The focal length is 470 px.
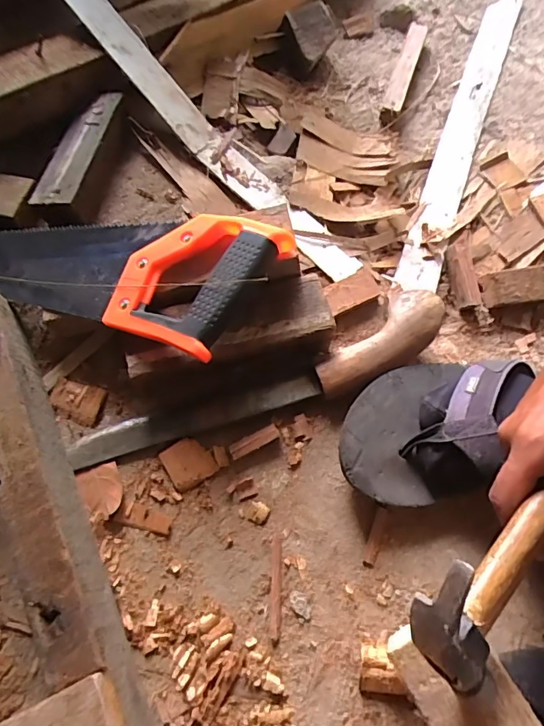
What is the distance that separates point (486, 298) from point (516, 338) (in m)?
0.051

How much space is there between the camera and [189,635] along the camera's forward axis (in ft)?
1.138

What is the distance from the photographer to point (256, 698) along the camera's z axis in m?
0.334

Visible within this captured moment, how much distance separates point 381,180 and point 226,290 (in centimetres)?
27.7

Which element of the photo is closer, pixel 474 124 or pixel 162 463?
pixel 162 463

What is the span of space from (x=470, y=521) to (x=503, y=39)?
2.144 ft

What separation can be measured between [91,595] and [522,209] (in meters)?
0.566

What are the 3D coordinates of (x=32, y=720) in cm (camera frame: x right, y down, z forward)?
(-13.6, 20.4, 26.8)

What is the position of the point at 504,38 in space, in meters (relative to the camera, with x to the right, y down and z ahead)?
(0.321, -0.448, 0.649)

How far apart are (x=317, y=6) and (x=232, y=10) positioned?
105 millimetres

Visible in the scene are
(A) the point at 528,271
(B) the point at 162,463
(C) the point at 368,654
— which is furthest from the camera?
(A) the point at 528,271

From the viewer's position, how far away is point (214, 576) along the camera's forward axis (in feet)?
1.194

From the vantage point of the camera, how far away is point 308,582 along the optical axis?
14.20 inches

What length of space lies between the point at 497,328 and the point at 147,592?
0.406 metres

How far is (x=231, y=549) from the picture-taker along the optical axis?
1.214ft

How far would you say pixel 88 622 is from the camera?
0.989 feet

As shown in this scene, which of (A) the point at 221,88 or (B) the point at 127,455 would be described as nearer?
(B) the point at 127,455

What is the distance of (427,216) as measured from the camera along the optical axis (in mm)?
523

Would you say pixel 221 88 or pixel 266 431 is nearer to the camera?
pixel 266 431

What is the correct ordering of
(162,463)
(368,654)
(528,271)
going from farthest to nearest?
1. (528,271)
2. (162,463)
3. (368,654)

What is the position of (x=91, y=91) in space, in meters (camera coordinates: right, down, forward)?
(-0.195, -0.294, 0.508)

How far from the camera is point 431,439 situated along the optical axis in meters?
0.354

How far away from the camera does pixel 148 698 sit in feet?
1.095
